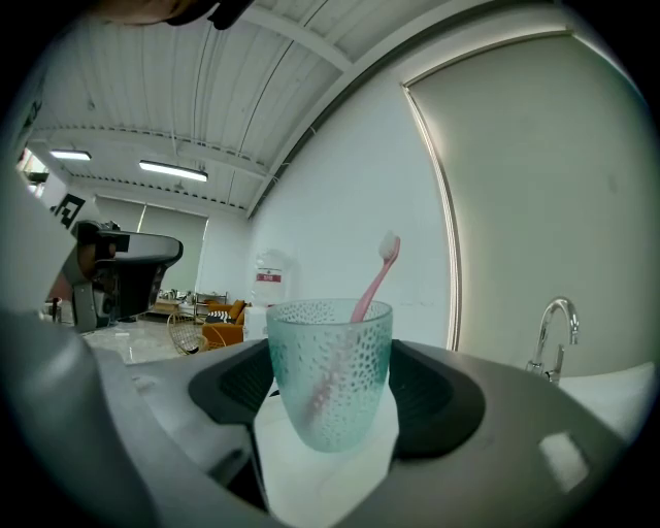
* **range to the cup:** 6.1 cm
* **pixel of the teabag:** not found
